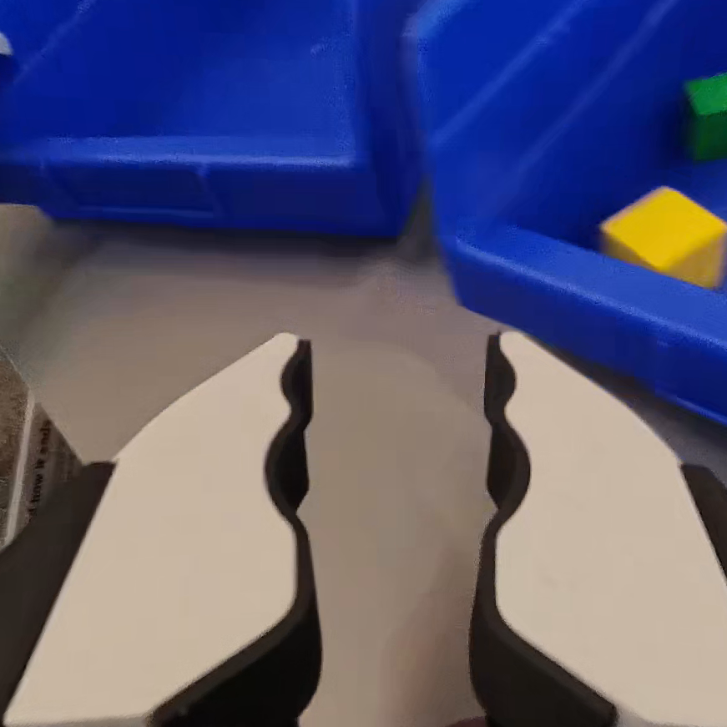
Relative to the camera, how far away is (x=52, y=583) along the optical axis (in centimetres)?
7.6

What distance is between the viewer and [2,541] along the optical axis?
1.191 meters

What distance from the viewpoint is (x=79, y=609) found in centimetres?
7.3

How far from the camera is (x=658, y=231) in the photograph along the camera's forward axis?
194mm

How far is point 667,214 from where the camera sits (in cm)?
19.7

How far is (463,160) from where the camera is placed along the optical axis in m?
0.173

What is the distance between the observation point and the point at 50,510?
3.40 inches
